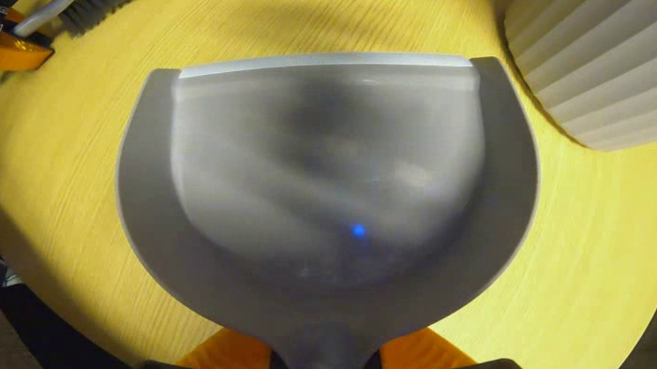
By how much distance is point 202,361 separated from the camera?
3.10 inches

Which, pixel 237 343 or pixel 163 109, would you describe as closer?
pixel 237 343

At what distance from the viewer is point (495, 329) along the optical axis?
17.8 cm

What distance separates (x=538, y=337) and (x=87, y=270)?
370mm

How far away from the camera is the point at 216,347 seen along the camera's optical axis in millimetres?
89

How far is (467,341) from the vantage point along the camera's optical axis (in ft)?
0.574

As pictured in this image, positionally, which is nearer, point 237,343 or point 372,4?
point 237,343

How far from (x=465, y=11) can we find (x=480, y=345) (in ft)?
1.084

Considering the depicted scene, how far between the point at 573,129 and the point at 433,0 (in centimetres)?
18.5

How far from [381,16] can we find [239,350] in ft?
0.892

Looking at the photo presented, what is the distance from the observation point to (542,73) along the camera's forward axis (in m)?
0.180

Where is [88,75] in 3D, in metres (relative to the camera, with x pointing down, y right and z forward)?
(-0.108, -0.214, 0.186)

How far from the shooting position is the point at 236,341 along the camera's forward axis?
3.77 inches

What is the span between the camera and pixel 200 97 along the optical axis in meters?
0.155

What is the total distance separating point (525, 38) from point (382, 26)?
12.5 centimetres

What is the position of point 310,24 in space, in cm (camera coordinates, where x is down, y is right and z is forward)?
(-14.4, -1.4, 20.8)

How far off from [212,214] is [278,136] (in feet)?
0.196

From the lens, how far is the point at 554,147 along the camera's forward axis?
205 mm

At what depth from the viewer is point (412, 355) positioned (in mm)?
85

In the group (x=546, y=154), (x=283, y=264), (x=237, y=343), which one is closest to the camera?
(x=237, y=343)

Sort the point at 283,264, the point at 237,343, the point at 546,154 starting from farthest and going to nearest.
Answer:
1. the point at 546,154
2. the point at 283,264
3. the point at 237,343

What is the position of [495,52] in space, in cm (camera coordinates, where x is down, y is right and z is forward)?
(-13.3, 15.3, 21.6)

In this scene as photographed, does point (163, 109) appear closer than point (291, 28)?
Yes
